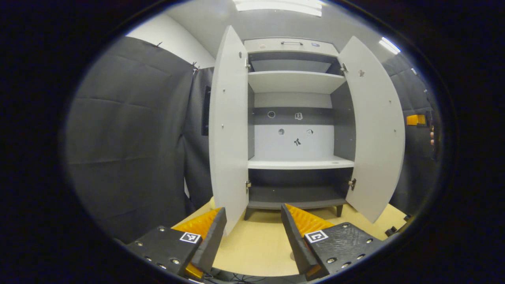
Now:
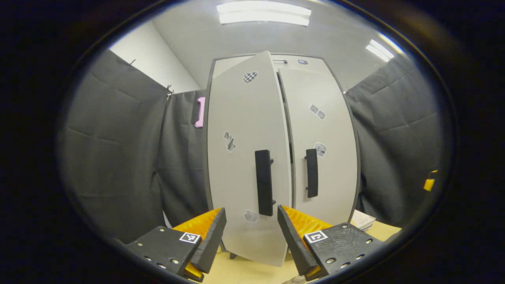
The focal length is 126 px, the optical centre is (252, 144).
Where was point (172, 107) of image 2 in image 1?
[199, 79]
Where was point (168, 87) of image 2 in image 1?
[193, 64]
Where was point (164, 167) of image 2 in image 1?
[191, 130]
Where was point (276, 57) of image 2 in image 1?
[293, 40]
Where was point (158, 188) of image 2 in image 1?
[182, 150]
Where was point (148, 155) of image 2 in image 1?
[176, 119]
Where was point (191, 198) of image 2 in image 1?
hidden
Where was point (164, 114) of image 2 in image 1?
[191, 85]
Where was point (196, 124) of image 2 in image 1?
hidden
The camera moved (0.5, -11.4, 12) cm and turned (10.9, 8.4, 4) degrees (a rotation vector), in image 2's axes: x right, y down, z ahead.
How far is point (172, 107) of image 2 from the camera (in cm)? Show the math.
Match in image 1: (199, 79)
Lens distortion: too large to triangulate
Depth by eye: about 97.6 cm
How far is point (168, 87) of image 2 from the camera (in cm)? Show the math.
Match in image 1: (193, 64)
Lens distortion: too large to triangulate
Depth by eye: about 102.5 cm
